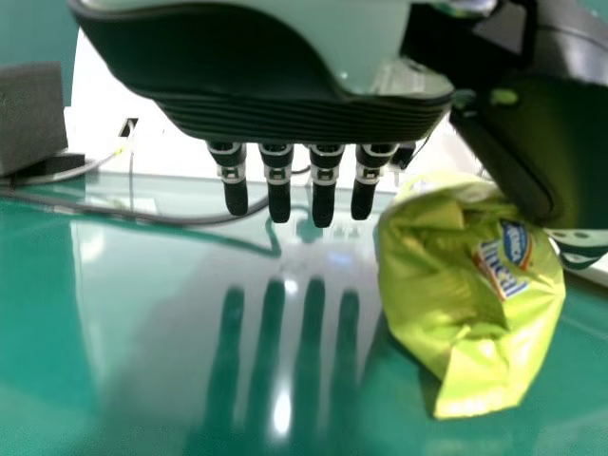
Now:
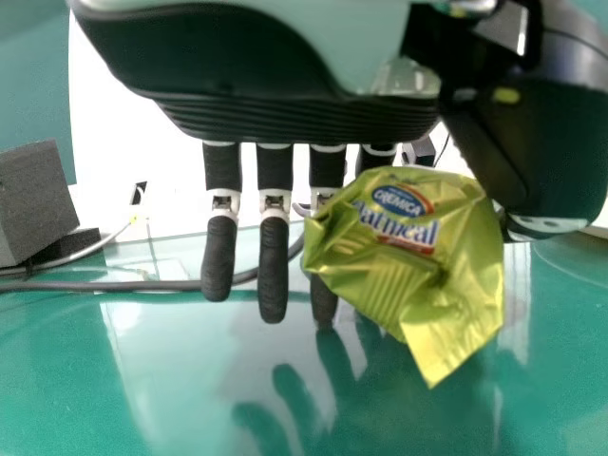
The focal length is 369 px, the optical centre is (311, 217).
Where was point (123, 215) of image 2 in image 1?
[110, 144]
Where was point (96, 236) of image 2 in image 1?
[81, 161]
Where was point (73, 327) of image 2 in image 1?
[50, 238]
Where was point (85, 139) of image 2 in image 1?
[88, 66]
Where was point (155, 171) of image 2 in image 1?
[148, 110]
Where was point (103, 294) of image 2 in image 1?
[78, 216]
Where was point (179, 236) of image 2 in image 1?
[159, 175]
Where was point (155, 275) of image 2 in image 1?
[129, 207]
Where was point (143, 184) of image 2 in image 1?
[134, 120]
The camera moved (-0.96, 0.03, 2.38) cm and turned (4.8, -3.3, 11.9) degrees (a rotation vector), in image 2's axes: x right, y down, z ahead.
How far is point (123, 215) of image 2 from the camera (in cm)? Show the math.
In image 1: (110, 144)
Lens distortion: too large to triangulate
Estimated depth ≈ 48.1 cm
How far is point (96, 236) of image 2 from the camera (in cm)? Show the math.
In image 1: (81, 161)
Lens distortion: too large to triangulate
Estimated depth ≈ 40.1 cm
